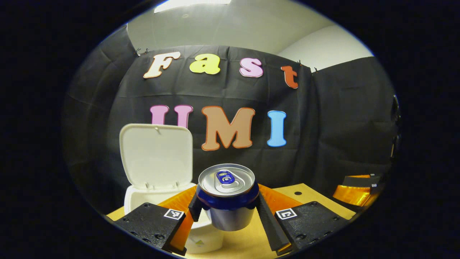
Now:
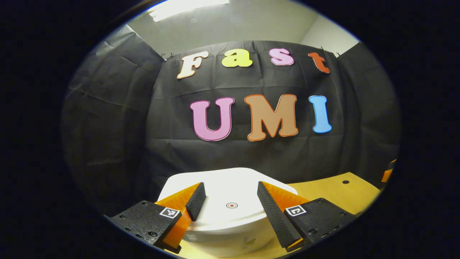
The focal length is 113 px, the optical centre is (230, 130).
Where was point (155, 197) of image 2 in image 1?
[121, 197]
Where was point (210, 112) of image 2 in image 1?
[168, 118]
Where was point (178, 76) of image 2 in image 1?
[144, 75]
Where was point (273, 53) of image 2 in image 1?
[244, 63]
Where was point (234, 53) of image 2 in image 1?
[205, 58]
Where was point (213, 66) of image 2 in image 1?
[180, 69]
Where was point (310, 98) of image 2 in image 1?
[269, 112]
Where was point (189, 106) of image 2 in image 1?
[149, 109]
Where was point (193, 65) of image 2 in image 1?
[162, 66]
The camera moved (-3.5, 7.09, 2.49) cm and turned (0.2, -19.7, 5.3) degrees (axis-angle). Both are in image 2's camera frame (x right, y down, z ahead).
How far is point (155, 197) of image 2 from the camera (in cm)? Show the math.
In image 1: (121, 197)
Lens distortion: too large to triangulate
Depth by eye ≈ 69.4 cm
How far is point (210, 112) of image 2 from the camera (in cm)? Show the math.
In image 1: (168, 118)
Lens distortion: too large to triangulate
Depth by eye ≈ 70.3 cm
